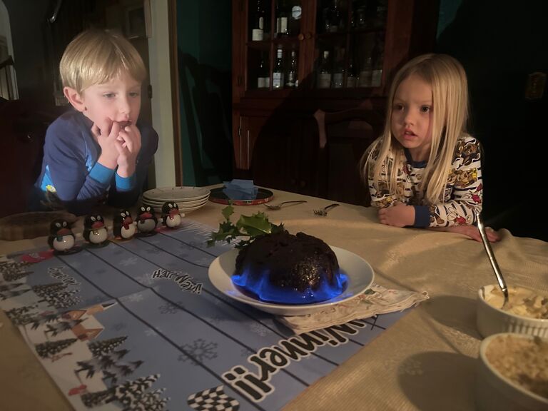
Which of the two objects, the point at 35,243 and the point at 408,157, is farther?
the point at 408,157

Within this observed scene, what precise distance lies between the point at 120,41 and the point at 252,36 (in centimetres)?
152

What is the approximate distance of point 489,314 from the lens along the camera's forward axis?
0.51 m

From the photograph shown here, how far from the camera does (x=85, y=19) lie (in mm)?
1061

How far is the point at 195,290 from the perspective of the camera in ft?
2.13

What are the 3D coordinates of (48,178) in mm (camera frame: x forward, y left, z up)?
(1045, 621, 76)

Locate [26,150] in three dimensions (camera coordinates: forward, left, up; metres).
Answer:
(1.02, 0.67, 0.15)

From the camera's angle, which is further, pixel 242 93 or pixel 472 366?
pixel 242 93

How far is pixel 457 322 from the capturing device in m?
0.56

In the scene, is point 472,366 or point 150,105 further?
point 150,105

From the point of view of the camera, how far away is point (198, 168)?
277 cm

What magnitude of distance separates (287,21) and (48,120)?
176 centimetres

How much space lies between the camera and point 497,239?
94 cm

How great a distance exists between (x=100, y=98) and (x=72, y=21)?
8.5 inches

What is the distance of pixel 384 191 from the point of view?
4.34ft

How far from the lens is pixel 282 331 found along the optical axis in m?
0.53

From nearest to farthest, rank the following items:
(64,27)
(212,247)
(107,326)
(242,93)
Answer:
(107,326), (212,247), (64,27), (242,93)

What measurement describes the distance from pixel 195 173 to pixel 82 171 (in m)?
1.70

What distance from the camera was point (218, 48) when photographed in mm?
2748

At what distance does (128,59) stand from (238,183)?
498mm

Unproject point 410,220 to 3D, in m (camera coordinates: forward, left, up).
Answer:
(1.04, -0.37, -0.04)

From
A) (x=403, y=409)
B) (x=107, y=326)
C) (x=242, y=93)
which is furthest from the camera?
(x=242, y=93)

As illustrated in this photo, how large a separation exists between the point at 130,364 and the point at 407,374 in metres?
0.33
